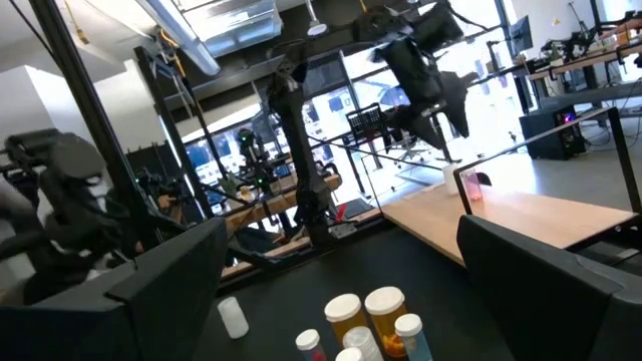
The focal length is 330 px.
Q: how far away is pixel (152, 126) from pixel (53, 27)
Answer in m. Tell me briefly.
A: Just about 3.23 m.
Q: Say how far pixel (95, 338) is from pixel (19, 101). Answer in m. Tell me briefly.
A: Estimated: 4.46 m.
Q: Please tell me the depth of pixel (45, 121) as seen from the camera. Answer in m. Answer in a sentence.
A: The depth is 3.29 m.
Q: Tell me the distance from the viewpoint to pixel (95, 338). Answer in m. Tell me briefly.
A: Estimated at 0.05 m.
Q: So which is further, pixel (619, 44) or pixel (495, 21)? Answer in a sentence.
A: My answer is pixel (495, 21).
